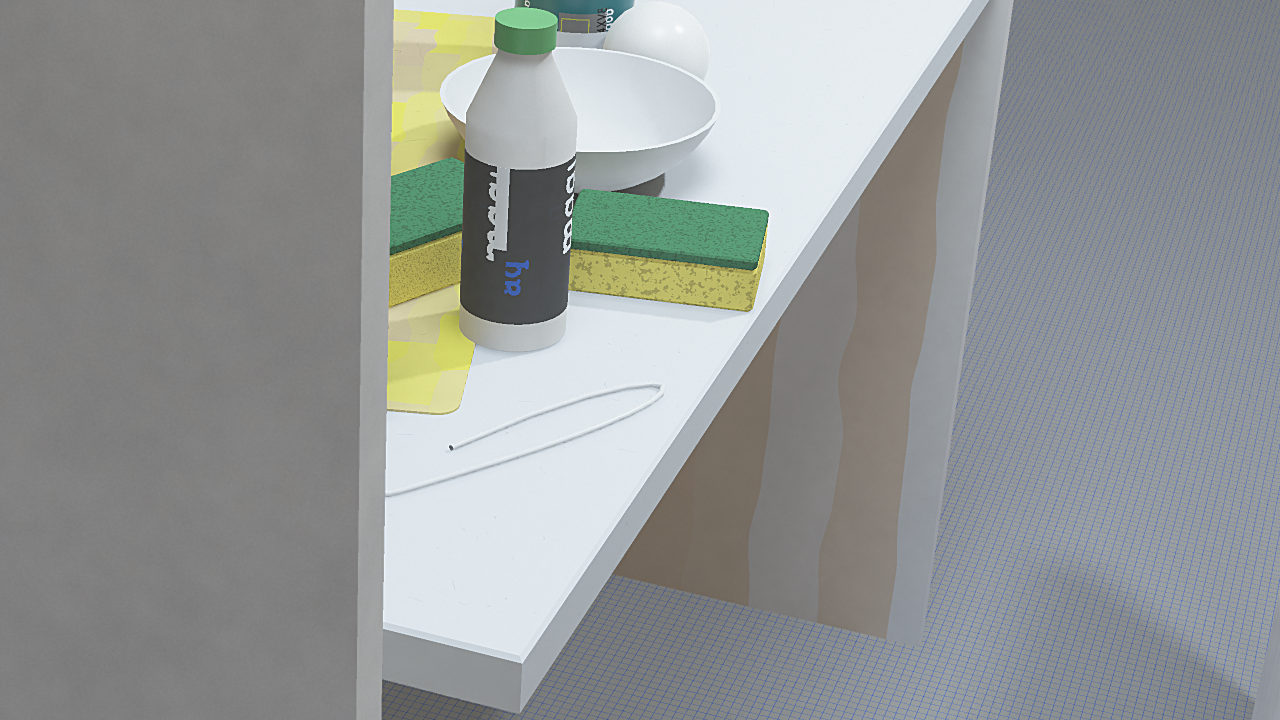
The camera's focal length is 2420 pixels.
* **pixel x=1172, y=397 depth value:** 8.5 ft.
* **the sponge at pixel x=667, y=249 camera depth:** 4.1 ft.
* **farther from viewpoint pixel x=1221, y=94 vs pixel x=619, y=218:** Pixel x=1221, y=94.
